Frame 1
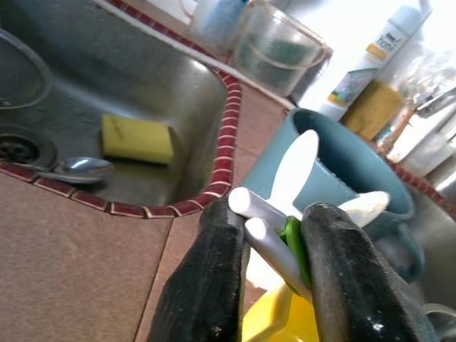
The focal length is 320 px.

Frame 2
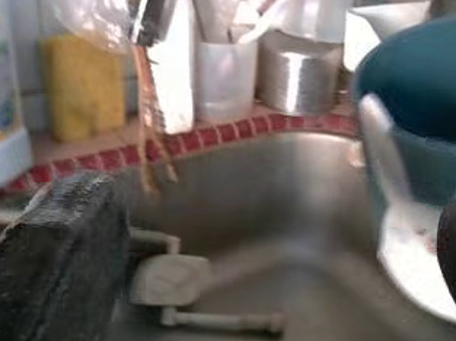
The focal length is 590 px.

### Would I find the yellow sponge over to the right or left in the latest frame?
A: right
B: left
B

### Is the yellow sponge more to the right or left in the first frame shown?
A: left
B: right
A

